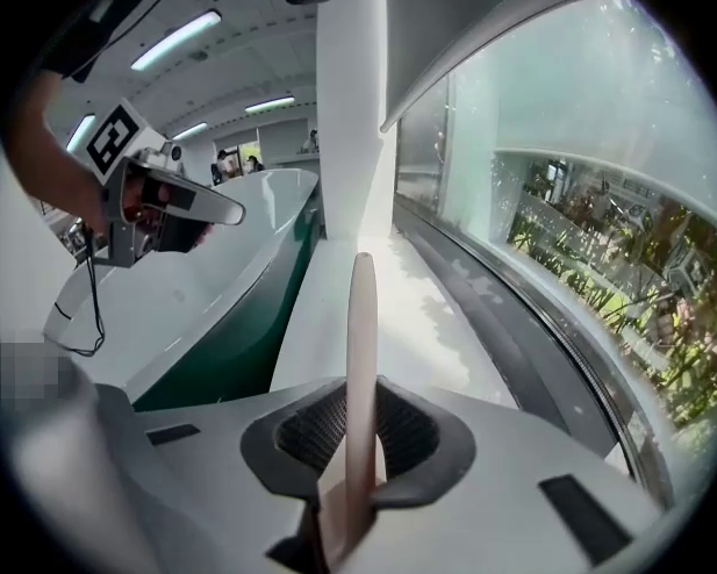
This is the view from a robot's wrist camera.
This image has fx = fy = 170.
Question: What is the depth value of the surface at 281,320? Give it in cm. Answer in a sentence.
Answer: It's roughly 27.6cm from the lens.

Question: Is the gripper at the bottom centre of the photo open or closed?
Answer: It looks closed

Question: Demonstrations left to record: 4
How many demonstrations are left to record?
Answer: There are 4 demonstrations left to record.

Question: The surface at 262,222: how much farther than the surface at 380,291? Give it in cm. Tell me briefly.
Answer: Around 51.9cm deeper.

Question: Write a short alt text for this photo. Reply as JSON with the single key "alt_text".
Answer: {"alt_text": "Fisheye view from a gripper beside a sunny window, with a hand at the left holding a device that carries a black-and-white square marker"}

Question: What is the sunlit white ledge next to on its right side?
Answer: A large window

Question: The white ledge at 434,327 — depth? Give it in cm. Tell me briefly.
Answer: 24.4cm from the camera.

